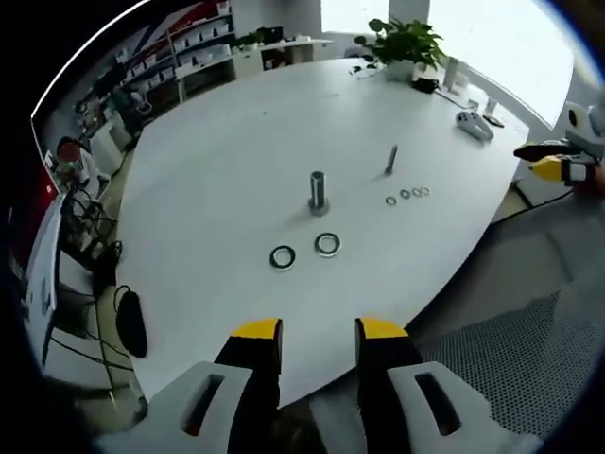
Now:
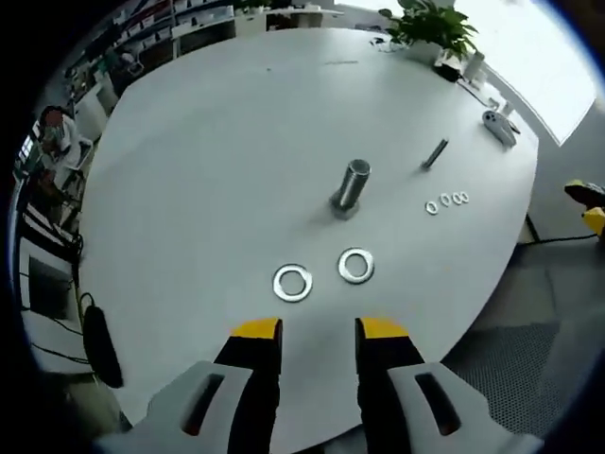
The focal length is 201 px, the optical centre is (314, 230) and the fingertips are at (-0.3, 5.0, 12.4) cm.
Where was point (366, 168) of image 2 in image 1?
[321, 176]
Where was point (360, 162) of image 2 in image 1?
[318, 172]
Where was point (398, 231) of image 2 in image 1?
[362, 219]
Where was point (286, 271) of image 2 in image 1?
[278, 252]
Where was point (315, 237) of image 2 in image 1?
[298, 228]
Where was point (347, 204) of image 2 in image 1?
[319, 204]
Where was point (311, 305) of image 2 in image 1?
[296, 272]
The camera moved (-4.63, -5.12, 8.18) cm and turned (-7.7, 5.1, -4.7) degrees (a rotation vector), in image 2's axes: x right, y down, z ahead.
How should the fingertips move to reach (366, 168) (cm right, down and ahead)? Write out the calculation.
Same point in image 1: (321, 176)
Lens distortion: small
With the camera's turn undone = (321, 176) rotated by (7.7, -5.1, 4.7) degrees = (309, 146)
Shift in x = 309 - 366 = -57 px
Pixels from centre = 309 - 314 = -5 px
Depth = (focal length × move right - pixels from centre × move ahead) / shift = (201 × (-4.63) - (-5) × 8.18) / (-57) = (-930.63 - (-40.9)) / (-57) = -889.73 / (-57) = 15.6 cm
Right of the camera ≈ 4.2 cm
Down from the camera ≈ -5.1 cm
Offset = (right, down, depth) - fingertips = (4.2, -5.1, 15.6) - (-0.3, 5.0, 12.4) = (4.5, -10.1, 3.2) cm
Between the fingers? no
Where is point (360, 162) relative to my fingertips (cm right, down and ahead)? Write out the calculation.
Same point in image 1: (318, 172)
Lens distortion: small
With the camera's turn undone = (318, 172) rotated by (7.7, -5.1, 4.7) degrees = (306, 141)
Shift in x = 306 - 360 = -54 px
Pixels from centre = 306 - 314 = -8 px
Depth = (focal length × move right - pixels from centre × move ahead) / shift = (201 × (-4.63) - (-8) × 8.18) / (-54) = (-930.63 - (-65.44)) / (-54) = -865.19 / (-54) = 16.0 cm
Right of the camera ≈ 3.9 cm
Down from the camera ≈ -5.8 cm
Offset = (right, down, depth) - fingertips = (3.9, -5.8, 16.0) - (-0.3, 5.0, 12.4) = (4.2, -10.8, 3.6) cm
Between the fingers? no
